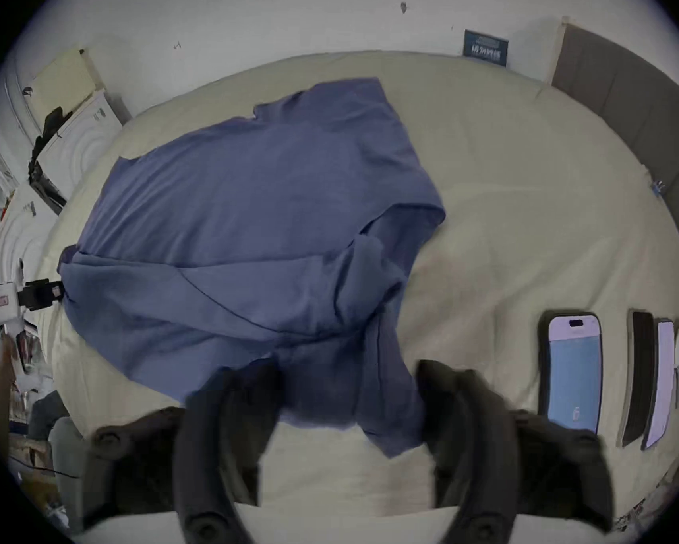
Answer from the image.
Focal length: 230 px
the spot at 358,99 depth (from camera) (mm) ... 225
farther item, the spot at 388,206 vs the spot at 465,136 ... spot at 465,136
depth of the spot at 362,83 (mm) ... 238
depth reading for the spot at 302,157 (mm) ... 203
